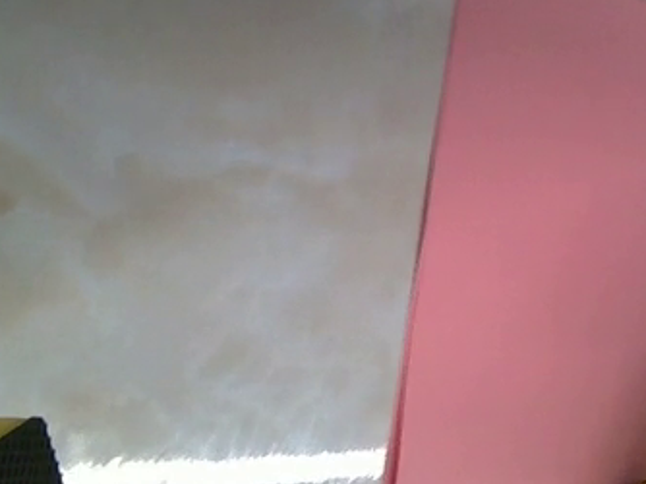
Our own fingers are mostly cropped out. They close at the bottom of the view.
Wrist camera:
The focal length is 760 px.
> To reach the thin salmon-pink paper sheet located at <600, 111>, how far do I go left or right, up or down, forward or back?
0.040 metres to the right, 0.010 metres up, 0.097 metres forward.
